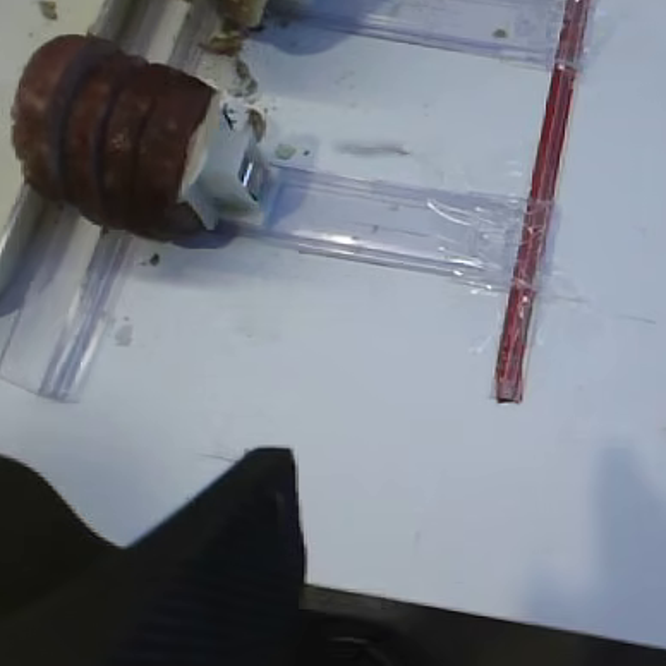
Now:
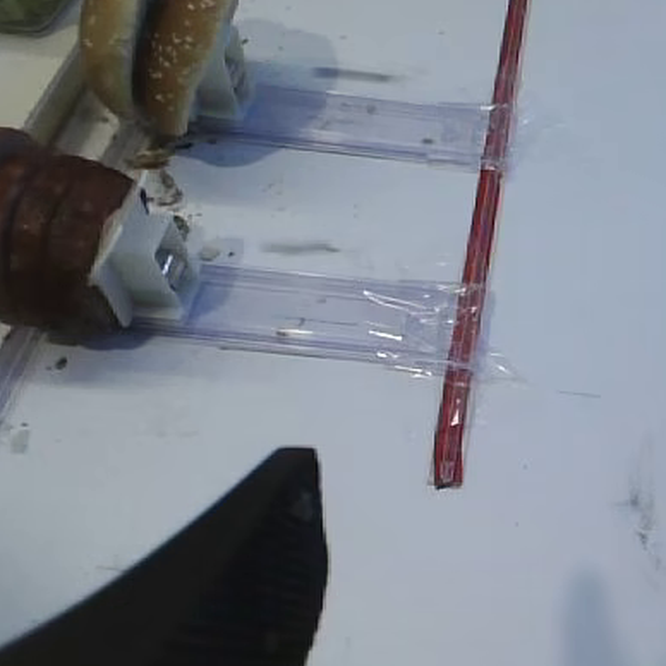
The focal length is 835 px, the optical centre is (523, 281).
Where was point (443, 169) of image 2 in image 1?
[515, 65]
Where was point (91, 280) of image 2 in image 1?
[180, 198]
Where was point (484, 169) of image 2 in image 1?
[558, 68]
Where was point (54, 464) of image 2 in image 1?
[155, 357]
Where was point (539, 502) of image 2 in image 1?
[591, 422]
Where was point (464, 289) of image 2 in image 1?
[531, 206]
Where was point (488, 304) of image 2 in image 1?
[554, 221]
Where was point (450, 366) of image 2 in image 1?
[514, 285]
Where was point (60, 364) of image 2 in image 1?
[154, 260]
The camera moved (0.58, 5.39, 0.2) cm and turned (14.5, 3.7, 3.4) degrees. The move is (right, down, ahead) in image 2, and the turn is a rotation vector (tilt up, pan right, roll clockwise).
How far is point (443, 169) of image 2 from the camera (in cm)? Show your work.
In image 1: (515, 65)
Lens distortion: small
Without the rotation = (515, 65) rotated by (-14.5, -3.7, -3.4) degrees = (456, 283)
Shift in y = 283 - 169 = 114 px
Pixels from centre = 283 - 281 = 2 px
Depth = (focal length × move down - pixels from centre × move ahead) / shift = (835 × 5.39 - 2 × 0.2) / 114 = (4500.65 - 0.4) / 114 = 4500.25 / 114 = 39.5 cm
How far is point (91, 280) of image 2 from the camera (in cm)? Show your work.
In image 1: (180, 198)
Lens distortion: small
Without the rotation = (180, 198) rotated by (-14.5, -3.7, -3.4) degrees = (113, 434)
Shift in y = 434 - 280 = 154 px
Pixels from centre = 434 - 281 = 153 px
Depth = (focal length × move down - pixels from centre × move ahead) / shift = (835 × 5.39 - 153 × 0.2) / 154 = (4500.65 - 30.6) / 154 = 4470.05 / 154 = 29.0 cm
